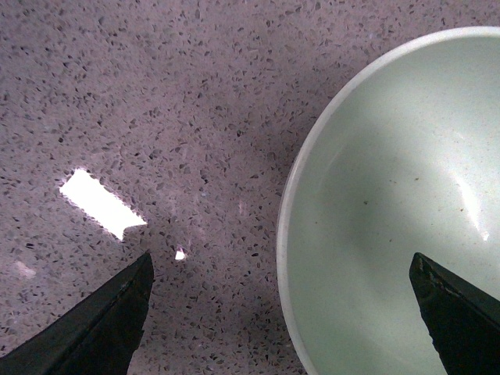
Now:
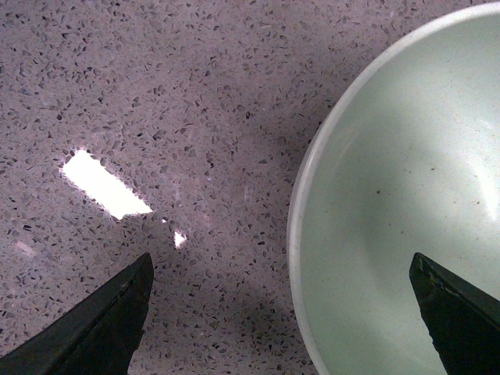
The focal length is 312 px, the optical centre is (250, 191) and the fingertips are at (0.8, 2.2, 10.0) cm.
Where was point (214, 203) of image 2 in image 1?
[209, 217]
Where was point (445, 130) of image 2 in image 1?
[426, 142]
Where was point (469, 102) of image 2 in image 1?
[445, 116]
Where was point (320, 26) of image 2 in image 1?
[304, 49]
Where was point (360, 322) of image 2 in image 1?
[351, 330]
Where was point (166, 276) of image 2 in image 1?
[163, 289]
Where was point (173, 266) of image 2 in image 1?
[170, 279]
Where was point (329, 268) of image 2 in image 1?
[320, 277]
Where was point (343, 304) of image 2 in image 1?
[334, 311]
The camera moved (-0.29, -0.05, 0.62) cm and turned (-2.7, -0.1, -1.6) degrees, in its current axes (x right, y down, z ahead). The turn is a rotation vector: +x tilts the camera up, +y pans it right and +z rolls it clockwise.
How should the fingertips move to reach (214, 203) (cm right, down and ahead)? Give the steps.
Same point in image 1: (209, 217)
Lens distortion: small
With the camera's turn undone = (209, 217) rotated by (2.7, 0.1, 1.6) degrees = (209, 201)
Shift in x = 209 - 214 = -5 px, too small to triangulate
Depth by eye ≈ 12.7 cm
Right of the camera = (x - centre x) · depth / focal length = (214 - 250) · 12.7 / 312 = -1.5 cm
Down from the camera = (y - centre y) · depth / focal length = (203 - 191) · 12.7 / 312 = 0.5 cm
Offset = (right, down, depth) - fingertips = (-1.5, 0.5, 12.7) - (0.8, 2.2, 10.0) = (-2.3, -1.7, 2.7) cm
Would closing now pinch that exact spot? no
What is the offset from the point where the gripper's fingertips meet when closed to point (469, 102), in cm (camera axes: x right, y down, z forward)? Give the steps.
Same point in image 1: (445, 116)
Lens distortion: small
With the camera's turn undone = (445, 116) rotated by (2.7, 0.1, 1.6) degrees = (450, 106)
Shift in x = 450 - 469 = -19 px
Pixels from centre = 450 - 250 = 200 px
Depth = (focal length · move right - pixels from centre · move ahead) / shift = (312 · (-0.29) - 200 · 0.62) / (-19) = (-90.48 - 124) / (-19) = -214.48 / (-19) = 11.3 cm
Right of the camera = (x - centre x) · depth / focal length = (469 - 250) · 11.3 / 312 = 7.9 cm
Down from the camera = (y - centre y) · depth / focal length = (102 - 191) · 11.3 / 312 = -3.2 cm
Offset = (right, down, depth) - fingertips = (7.9, -3.2, 11.3) - (0.8, 2.2, 10.0) = (7.1, -5.4, 1.3) cm
Would closing now pinch that exact spot? no
